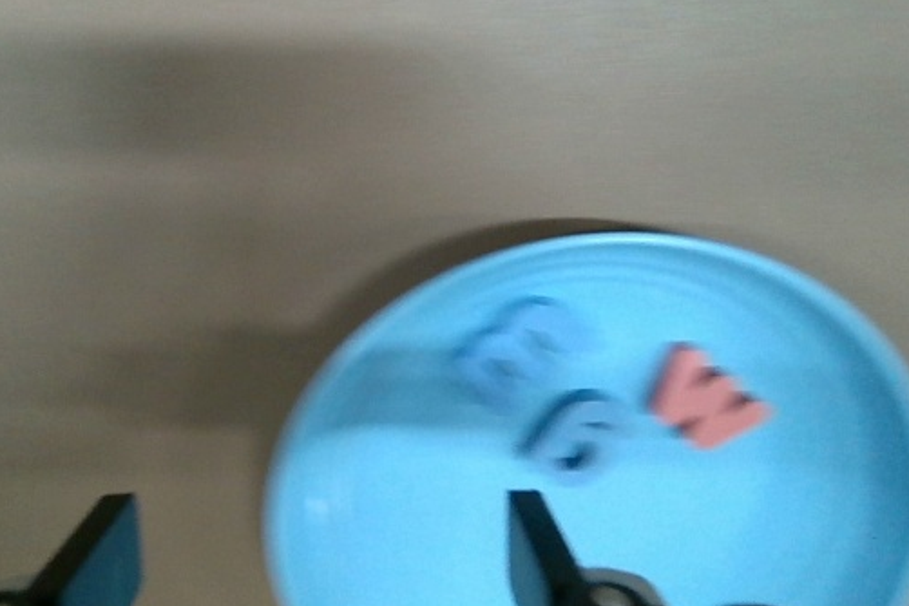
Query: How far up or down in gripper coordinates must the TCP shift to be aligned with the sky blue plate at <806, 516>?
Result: Shift 33 millimeters down.
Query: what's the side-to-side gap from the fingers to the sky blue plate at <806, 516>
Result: Best guess: 153 millimeters right.
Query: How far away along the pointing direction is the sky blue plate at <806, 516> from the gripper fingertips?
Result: 57 millimeters more.
